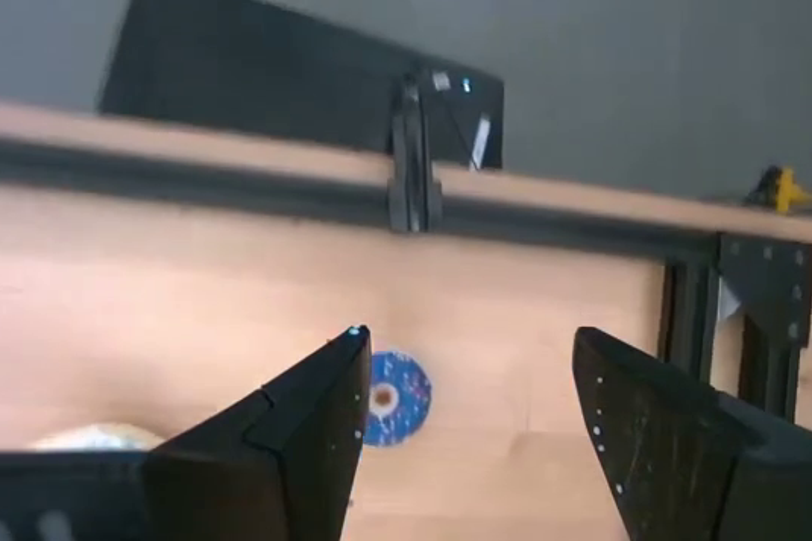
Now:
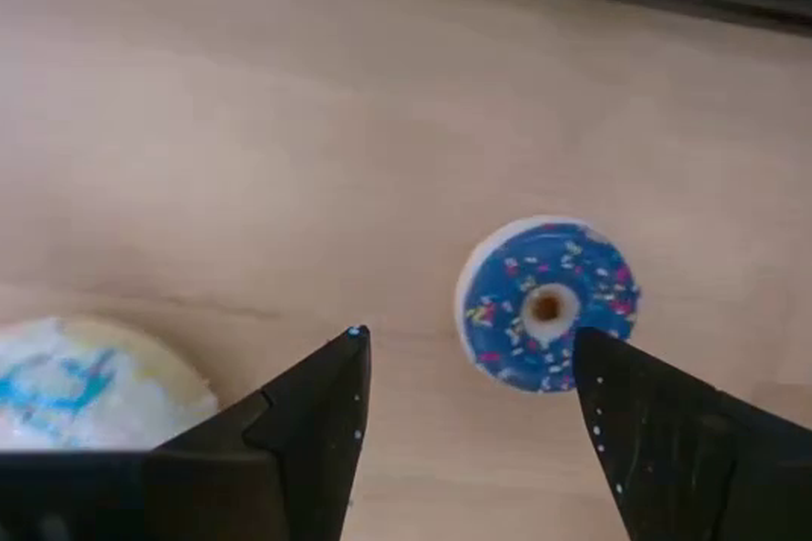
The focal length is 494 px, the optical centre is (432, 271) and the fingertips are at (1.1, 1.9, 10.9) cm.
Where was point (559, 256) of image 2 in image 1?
[382, 369]
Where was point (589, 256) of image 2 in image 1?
[398, 367]
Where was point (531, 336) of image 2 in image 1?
[375, 414]
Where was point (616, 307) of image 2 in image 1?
[416, 394]
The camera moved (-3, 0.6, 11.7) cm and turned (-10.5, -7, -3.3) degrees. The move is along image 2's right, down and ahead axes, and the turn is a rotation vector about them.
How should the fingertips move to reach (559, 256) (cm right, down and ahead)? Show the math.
Match in image 1: (382, 369)
Lens distortion: small
Without the rotation = (382, 369) rotated by (10.5, 7, 3.3) degrees = (440, 276)
Shift in x = 440 − 559 = -119 px
Pixels from centre = 440 − 432 = 8 px
Depth = (focal length × move right − pixels from centre × move ahead) / shift = (494 × (-3) − 8 × 11.7) / (-119) = (-1482 − 93.6) / (-119) = -1575.6 / (-119) = 13.2 cm
Right of the camera = (x − centre x) × depth / focal length = (559 − 432) × 13.2 / 494 = 3.4 cm
Down from the camera = (y − centre y) × depth / focal length = (256 − 271) × 13.2 / 494 = -0.4 cm
From the fingertips = (right, down, depth) − fingertips = (3.4, -0.4, 13.2) − (1.1, 1.9, 10.9) = (2.3, -2.3, 2.3) cm
If I closed now, would that point be between the fingertips? no
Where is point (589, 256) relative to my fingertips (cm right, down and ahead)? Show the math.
Match in image 1: (398, 367)
Lens distortion: small
Without the rotation = (398, 367) rotated by (10.5, 7, 3.3) degrees = (456, 275)
Shift in x = 456 − 589 = -133 px
Pixels from centre = 456 − 432 = 24 px
Depth = (focal length × move right − pixels from centre × move ahead) / shift = (494 × (-3) − 24 × 11.7) / (-133) = (-1482 − 280.8) / (-133) = -1762.8 / (-133) = 13.3 cm
Right of the camera = (x − centre x) × depth / focal length = (589 − 432) × 13.3 / 494 = 4.2 cm
Down from the camera = (y − centre y) × depth / focal length = (256 − 271) × 13.3 / 494 = -0.4 cm
From the fingertips = (right, down, depth) − fingertips = (4.2, -0.4, 13.3) − (1.1, 1.9, 10.9) = (3.1, -2.3, 2.4) cm
If I closed now, would that point be between the fingertips? no
